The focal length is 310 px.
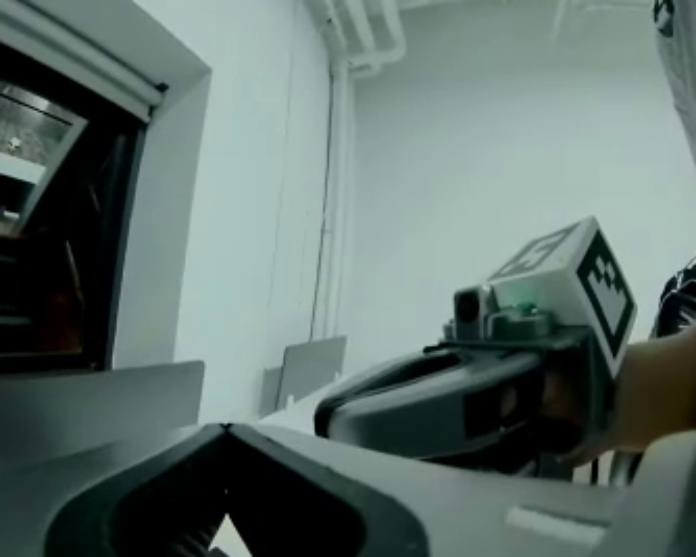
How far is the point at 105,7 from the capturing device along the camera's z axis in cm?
41.1

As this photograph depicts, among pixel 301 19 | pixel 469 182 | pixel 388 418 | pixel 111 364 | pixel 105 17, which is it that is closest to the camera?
pixel 388 418

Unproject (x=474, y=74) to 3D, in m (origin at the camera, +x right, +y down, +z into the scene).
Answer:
(0.912, -1.304, 1.954)

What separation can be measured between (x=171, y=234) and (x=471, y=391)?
73.2cm

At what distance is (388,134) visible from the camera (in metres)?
2.02

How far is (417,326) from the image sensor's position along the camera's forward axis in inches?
74.14

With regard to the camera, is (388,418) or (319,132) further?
(319,132)

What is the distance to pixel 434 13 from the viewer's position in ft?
6.74

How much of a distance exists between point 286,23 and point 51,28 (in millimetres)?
1087

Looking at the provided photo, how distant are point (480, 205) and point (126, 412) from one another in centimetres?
196.2

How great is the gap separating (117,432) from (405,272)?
1.70m

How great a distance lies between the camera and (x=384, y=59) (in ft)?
5.97

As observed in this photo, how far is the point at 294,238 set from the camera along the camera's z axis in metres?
1.36

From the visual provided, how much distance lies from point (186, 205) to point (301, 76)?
41.89 inches

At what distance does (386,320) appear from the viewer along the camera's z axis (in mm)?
1916

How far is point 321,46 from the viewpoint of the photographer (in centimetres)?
169.0

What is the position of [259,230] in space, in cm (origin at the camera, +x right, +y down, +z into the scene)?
(-29.2, -16.5, 103.1)

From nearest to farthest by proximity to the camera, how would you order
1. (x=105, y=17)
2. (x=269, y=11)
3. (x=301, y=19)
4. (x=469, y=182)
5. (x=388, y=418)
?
(x=388, y=418) < (x=105, y=17) < (x=269, y=11) < (x=301, y=19) < (x=469, y=182)

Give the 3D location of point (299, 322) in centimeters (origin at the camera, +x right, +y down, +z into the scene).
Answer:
(-22.3, 20.8, 147.8)

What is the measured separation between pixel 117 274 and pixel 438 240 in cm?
167.6

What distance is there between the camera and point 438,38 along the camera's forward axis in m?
2.02

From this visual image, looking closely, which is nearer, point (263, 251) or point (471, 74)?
point (263, 251)
